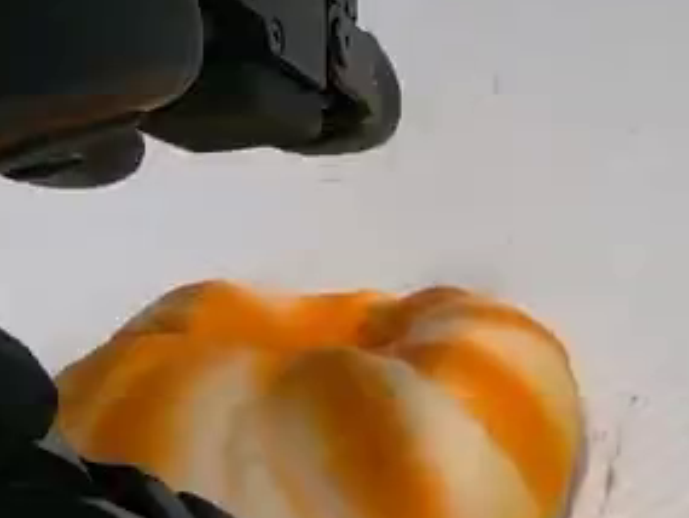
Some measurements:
### Point (x=533, y=131) — depth (millimetres)?
about 310 mm

### Need depth of point (x=620, y=153) from the camera. Answer in millimetres.
about 287 mm

### From point (x=467, y=148), how far is point (x=637, y=315) (millimetres)?
about 97 mm

### Tell me the distance between the camera and point (x=467, y=148). Answer in millimetres.
about 312 mm

### Can you tell me which is farther away, point (x=627, y=44) or point (x=637, y=315)?
point (x=627, y=44)

### What depth would a depth sensor at the camera report for point (x=66, y=231) (millimetres)?
about 340 mm

